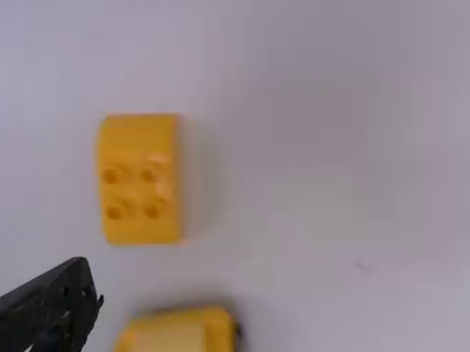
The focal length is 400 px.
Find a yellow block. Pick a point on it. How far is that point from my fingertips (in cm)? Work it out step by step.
Where the fingertips would meet: pixel (289, 278), depth ~ 9.5 cm
Yellow block: pixel (194, 340), depth ~ 17.3 cm
Forward = object depth - fingertip depth = 17.3 - 9.5 = 7.8 cm
Right of the fingertips ~ -4.1 cm
Down from the fingertips ~ 5.6 cm
Distance = sqrt(forward**2 + right**2 + down**2) = sqrt(7.8**2 + (-4.1)**2 + 5.6**2) = 10.4 cm
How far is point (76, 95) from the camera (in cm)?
18.4
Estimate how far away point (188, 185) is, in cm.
19.4
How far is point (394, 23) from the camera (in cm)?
19.0
